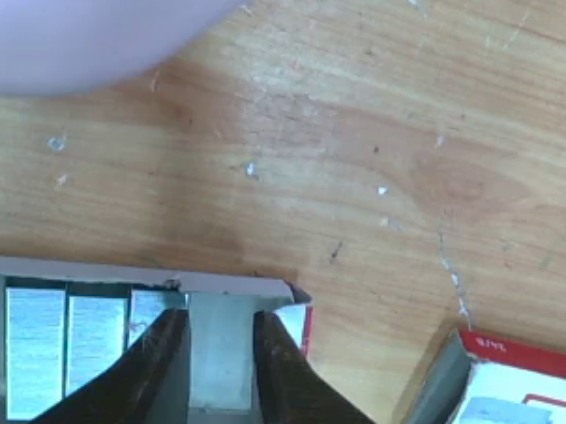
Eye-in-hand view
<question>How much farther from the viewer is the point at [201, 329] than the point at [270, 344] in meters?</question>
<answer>0.038 m</answer>
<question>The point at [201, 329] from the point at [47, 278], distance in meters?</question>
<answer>0.036 m</answer>
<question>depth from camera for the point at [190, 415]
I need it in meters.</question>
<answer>0.172 m</answer>
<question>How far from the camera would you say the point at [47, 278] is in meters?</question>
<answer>0.149 m</answer>
